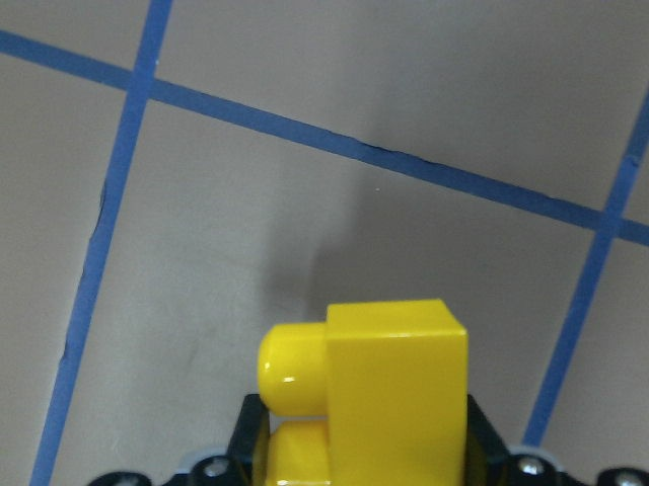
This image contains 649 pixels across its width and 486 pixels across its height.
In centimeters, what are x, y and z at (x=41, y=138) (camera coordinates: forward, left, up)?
(23.0, 14.2, 5.1)

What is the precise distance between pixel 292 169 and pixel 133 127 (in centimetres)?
7.9

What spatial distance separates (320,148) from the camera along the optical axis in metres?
0.231

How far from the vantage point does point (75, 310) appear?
0.240 metres

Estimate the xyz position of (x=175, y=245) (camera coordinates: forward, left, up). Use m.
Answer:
(0.237, 0.078, -0.002)

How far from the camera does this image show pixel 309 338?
149 millimetres

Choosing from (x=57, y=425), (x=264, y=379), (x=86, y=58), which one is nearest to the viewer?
(x=264, y=379)

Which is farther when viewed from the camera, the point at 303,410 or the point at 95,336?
the point at 95,336

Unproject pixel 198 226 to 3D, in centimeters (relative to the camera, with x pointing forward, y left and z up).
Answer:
(23.6, 6.7, 0.8)

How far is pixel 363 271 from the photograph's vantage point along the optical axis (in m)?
0.240

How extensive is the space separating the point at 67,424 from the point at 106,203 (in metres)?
0.119

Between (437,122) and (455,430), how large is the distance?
14.9 centimetres

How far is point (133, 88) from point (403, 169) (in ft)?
0.445

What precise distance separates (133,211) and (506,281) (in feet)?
0.627

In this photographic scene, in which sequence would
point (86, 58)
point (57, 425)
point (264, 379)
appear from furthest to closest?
point (57, 425) > point (86, 58) > point (264, 379)

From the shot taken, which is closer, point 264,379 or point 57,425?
point 264,379

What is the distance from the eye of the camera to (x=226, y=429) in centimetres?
24.9

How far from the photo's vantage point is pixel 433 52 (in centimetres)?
22.7

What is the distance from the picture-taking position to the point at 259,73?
22.7 cm

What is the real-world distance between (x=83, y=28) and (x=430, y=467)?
0.777 feet

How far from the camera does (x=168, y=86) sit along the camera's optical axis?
0.745ft

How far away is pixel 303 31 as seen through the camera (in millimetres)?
224

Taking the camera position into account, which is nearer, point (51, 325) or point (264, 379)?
point (264, 379)
